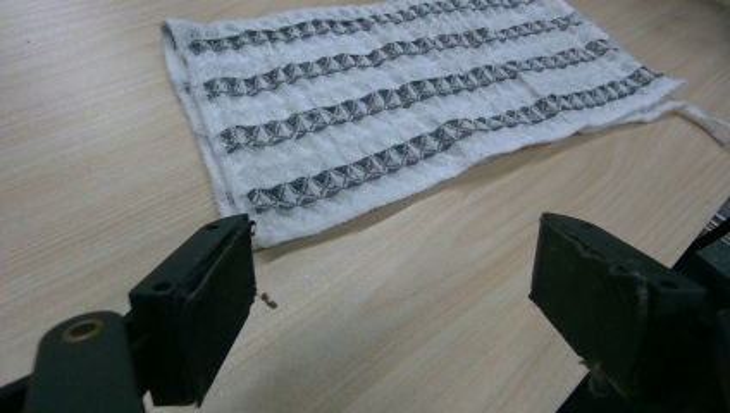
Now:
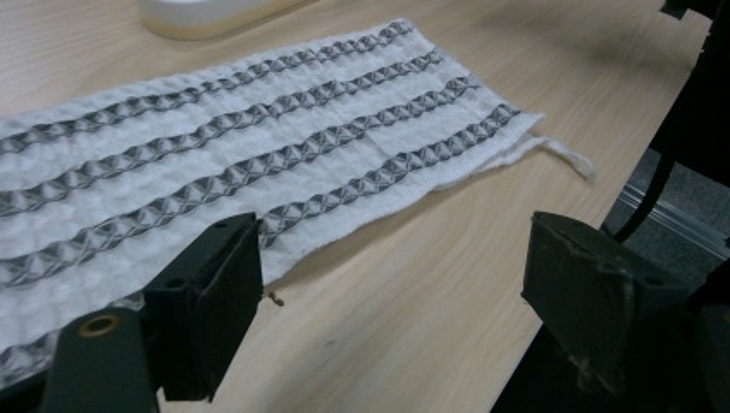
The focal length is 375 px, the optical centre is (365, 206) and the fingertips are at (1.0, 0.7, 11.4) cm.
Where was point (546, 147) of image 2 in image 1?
[683, 111]
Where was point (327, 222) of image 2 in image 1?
[497, 138]
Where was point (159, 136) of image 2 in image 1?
[343, 52]
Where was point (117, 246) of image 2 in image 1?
[322, 131]
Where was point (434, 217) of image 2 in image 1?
[580, 154]
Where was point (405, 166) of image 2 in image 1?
[556, 106]
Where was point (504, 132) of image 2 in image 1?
[645, 91]
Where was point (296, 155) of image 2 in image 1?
[460, 84]
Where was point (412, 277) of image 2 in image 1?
[565, 197]
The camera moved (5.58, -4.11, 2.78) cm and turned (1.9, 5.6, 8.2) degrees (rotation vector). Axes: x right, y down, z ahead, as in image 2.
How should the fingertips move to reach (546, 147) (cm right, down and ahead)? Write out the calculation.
In image 1: (683, 111)
Lens distortion: small
Corrected for the turn = (683, 111) rotated by (-1.9, -5.6, -8.2) degrees = (608, 92)
Parallax in x = 608 - 546 = 62 px
Pixels from centre = 608 - 365 = 243 px
Depth = (focal length × move right - pixels from centre × move ahead) / parallax = (375 × 5.58 - 243 × 2.78) / 62 = (2092.5 - 675.54) / 62 = 1416.96 / 62 = 22.9 cm
Right of the camera = (x - centre x) × depth / focal length = (546 - 365) × 22.9 / 375 = 11.1 cm
Down from the camera = (y - centre y) × depth / focal length = (147 - 206) × 22.9 / 375 = -3.6 cm
Offset = (right, down, depth) - fingertips = (11.1, -3.6, 22.9) - (1.0, 0.7, 11.4) = (10.1, -4.3, 11.5) cm
If I closed now, would that point be between the fingertips? no
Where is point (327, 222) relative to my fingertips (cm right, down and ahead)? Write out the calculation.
In image 1: (497, 138)
Lens distortion: small
Corrected for the turn = (497, 138) rotated by (-1.9, -5.6, -8.2) degrees = (447, 137)
Parallax in x = 447 - 327 = 120 px
Pixels from centre = 447 - 365 = 82 px
Depth = (focal length × move right - pixels from centre × move ahead) / parallax = (375 × 5.58 - 82 × 2.78) / 120 = (2092.5 - 227.96) / 120 = 1864.54 / 120 = 15.5 cm
Right of the camera = (x - centre x) × depth / focal length = (327 - 365) × 15.5 / 375 = -1.6 cm
Down from the camera = (y - centre y) × depth / focal length = (222 - 206) × 15.5 / 375 = 0.7 cm
Offset = (right, down, depth) - fingertips = (-1.6, 0.7, 15.5) - (1.0, 0.7, 11.4) = (-2.6, 0.0, 4.1) cm
If I closed now, would that point be between the fingertips? no
